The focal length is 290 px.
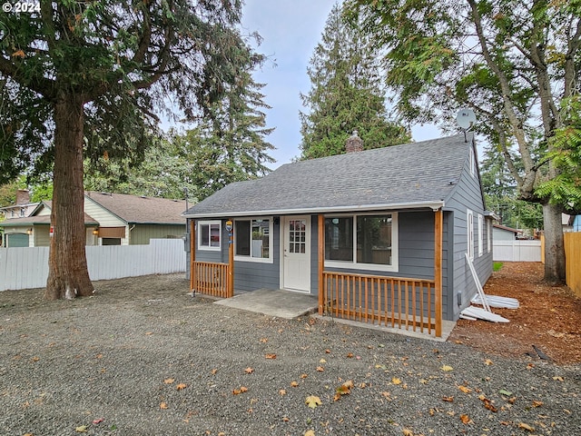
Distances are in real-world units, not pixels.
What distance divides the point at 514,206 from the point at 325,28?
2263cm

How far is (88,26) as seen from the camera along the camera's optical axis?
4.85m

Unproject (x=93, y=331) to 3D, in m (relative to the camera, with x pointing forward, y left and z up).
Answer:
(4.71, 3.21, -1.86)

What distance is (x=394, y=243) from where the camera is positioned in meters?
5.65

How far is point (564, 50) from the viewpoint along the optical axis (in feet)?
29.5

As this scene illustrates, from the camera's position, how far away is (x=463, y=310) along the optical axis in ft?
18.8

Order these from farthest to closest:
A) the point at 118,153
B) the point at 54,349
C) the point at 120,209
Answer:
1. the point at 120,209
2. the point at 118,153
3. the point at 54,349

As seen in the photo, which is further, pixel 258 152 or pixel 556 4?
pixel 258 152

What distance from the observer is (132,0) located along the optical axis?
5449mm

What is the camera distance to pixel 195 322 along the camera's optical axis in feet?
17.2

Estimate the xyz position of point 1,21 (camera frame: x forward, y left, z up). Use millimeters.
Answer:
(4516, 4533, 3081)

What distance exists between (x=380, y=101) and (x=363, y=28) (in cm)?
1060

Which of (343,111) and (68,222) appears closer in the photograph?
(68,222)

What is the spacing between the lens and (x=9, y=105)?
21.7ft

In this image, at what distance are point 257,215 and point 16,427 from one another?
17.8ft

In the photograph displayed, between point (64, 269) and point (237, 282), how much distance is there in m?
4.26

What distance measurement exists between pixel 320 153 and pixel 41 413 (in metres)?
18.9

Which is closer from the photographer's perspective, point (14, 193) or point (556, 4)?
point (556, 4)

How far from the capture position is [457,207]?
5.57 meters

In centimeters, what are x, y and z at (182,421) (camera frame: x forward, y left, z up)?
(246, 92, -174)

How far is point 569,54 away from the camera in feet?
27.6

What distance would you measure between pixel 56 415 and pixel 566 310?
339 inches

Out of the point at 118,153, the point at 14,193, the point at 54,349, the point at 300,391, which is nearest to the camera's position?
the point at 300,391
